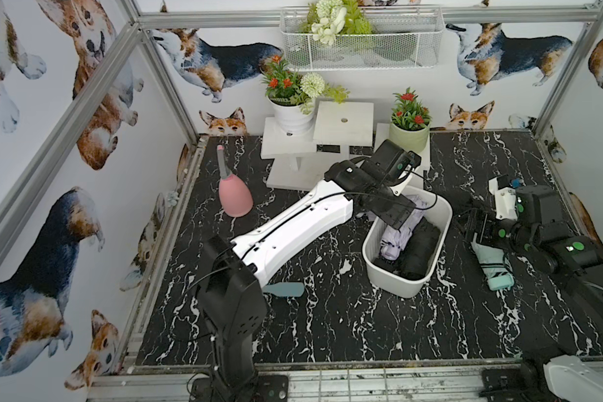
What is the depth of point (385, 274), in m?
0.78
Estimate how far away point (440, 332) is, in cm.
83.4
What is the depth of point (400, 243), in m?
0.86
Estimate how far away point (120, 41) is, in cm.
87.6
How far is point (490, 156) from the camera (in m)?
1.18
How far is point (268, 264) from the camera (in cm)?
47.3
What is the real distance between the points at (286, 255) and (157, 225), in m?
0.73
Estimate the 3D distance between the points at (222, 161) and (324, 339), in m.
0.49
